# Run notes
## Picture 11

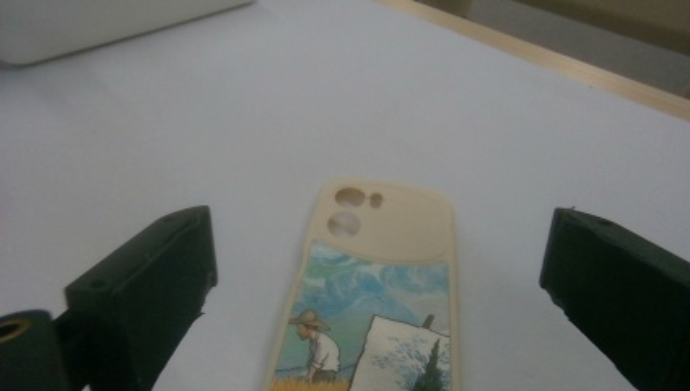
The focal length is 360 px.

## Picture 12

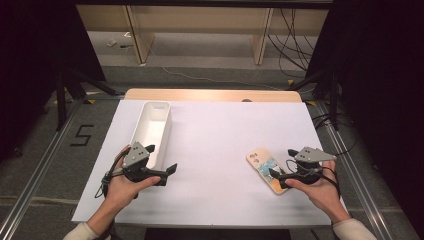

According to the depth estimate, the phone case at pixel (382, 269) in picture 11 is 0.176 m from the camera.
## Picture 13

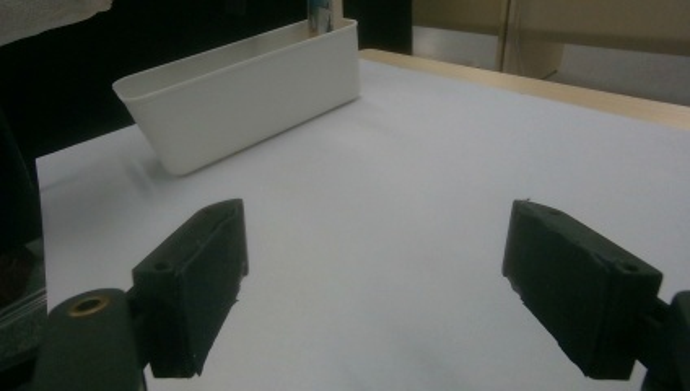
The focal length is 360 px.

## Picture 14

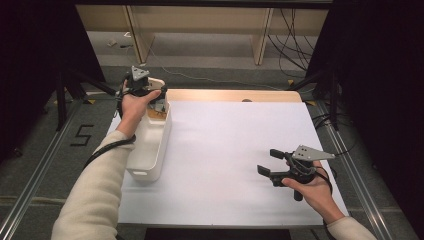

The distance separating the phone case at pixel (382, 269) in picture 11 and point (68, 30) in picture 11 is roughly 0.348 m.
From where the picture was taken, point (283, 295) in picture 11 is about 0.180 m away.
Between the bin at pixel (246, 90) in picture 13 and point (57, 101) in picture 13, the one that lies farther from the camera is point (57, 101) in picture 13.
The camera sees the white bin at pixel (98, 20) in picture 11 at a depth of 0.322 m.
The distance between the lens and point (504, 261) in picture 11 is 0.199 m.
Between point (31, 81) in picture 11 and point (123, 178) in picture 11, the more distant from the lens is point (31, 81) in picture 11.
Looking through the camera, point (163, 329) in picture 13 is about 0.066 m away.
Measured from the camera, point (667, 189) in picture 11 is 0.244 m away.
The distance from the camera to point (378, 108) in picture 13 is 0.448 m.
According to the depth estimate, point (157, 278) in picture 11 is 0.065 m from the camera.
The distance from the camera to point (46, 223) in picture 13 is 0.353 m.
